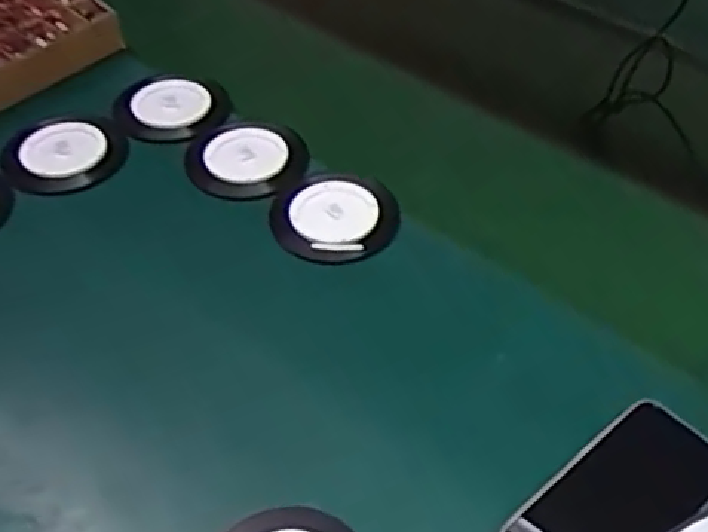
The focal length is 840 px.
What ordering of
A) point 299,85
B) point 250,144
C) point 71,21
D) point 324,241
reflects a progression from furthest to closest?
point 299,85 > point 71,21 > point 250,144 > point 324,241

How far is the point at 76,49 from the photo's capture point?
79.7cm

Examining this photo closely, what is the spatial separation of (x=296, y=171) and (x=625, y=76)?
0.303m

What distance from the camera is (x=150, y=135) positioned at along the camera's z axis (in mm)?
752

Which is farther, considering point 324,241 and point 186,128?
point 186,128

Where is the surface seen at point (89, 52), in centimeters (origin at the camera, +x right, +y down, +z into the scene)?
(-24.7, -20.0, 80.2)

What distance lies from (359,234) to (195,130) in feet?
0.648

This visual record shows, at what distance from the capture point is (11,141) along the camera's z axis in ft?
2.418

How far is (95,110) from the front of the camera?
2.496 ft

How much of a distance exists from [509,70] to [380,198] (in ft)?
1.771

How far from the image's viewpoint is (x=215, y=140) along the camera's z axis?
2.402ft

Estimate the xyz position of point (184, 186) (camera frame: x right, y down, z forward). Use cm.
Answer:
(-14.1, -6.6, 71.2)

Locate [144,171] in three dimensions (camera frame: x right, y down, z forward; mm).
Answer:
(-178, -80, 726)

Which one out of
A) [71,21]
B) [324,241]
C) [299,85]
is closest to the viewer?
[324,241]

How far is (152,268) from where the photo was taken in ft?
2.254

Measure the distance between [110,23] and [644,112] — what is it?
51.4 cm

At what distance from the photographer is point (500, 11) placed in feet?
3.586

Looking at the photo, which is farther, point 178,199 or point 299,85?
point 299,85

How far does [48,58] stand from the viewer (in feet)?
2.577

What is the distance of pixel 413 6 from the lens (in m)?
1.263

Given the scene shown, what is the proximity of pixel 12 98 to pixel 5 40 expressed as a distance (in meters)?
0.064

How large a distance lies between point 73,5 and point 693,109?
0.589m
